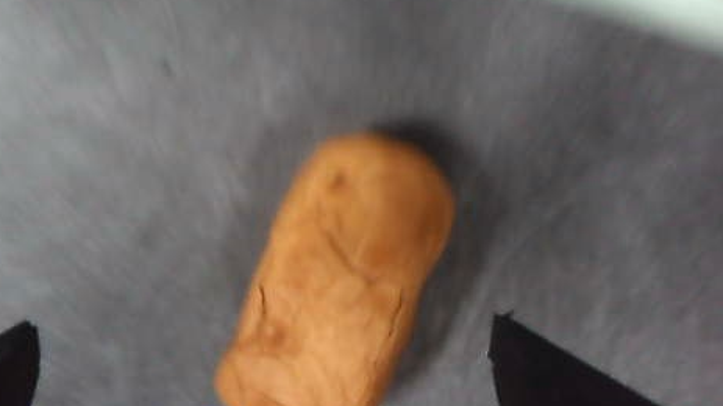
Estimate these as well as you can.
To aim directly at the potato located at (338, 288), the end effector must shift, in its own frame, down.
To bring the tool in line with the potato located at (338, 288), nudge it right.
